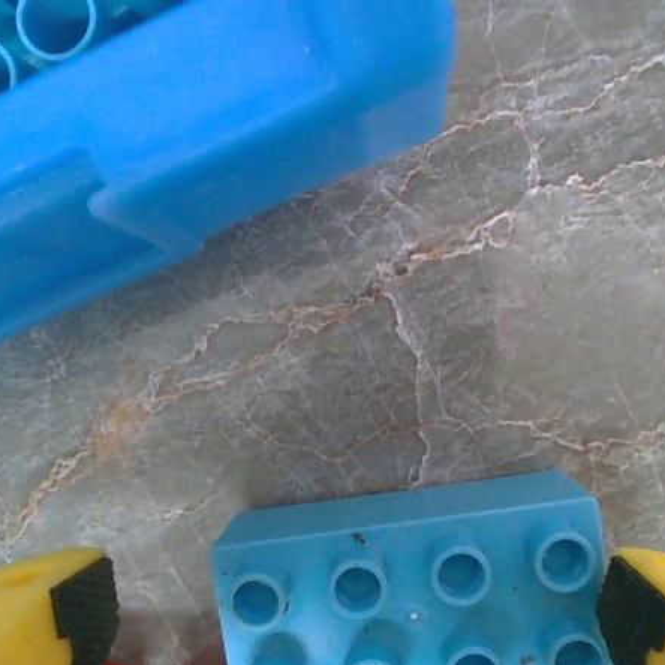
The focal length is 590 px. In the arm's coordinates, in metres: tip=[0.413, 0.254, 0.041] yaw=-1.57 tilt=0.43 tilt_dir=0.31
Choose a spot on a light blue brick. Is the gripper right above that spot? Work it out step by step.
Light blue brick: pixel (411, 592)
Going straight down, the gripper lands at: (361, 566)
Offset right in the image ≈ 0.008 m
Offset up in the image ≈ -0.004 m
Image right, in the arm's axes = (cos(yaw), sin(yaw)) = (cos(-1.57), sin(-1.57)) = (0.001, -1.000)
Image up, in the arm's axes = (-sin(yaw), cos(yaw)) = (1.000, 0.001)
Move = offset right · image right + offset up · image up = 0.008 · (0.001, -1.000) + (-0.004) · (1.000, 0.001) = (-0.004, -0.008) m
New position = tip + move = (0.413, 0.254) + (-0.004, -0.008) = (0.409, 0.246) m
Length of the move = √((-0.004)² + (-0.008)²) = 0.009 m
Lined up (within 0.02 m)? 0.009 < 0.02, so yes
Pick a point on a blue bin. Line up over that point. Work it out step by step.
Blue bin: pixel (169, 137)
Going straight down, the gripper lands at: (361, 566)
Offset right in the image ≈ -0.015 m
Offset up in the image ≈ 0.060 m
Image right, in the arm's axes = (cos(yaw), sin(yaw)) = (cos(-1.57), sin(-1.57)) = (0.001, -1.000)
Image up, in the arm's axes = (-sin(yaw), cos(yaw)) = (1.000, 0.001)
Move = offset right · image right + offset up · image up = -0.015 · (0.001, -1.000) + 0.060 · (1.000, 0.001) = (0.060, 0.015) m
New position = tip + move = (0.413, 0.254) + (0.060, 0.015) = (0.473, 0.269) m
Length of the move = √(0.060² + 0.015²) = 0.062 m
Lined up before moving (within 0.02 m)? 0.062 ≥ 0.02, so no
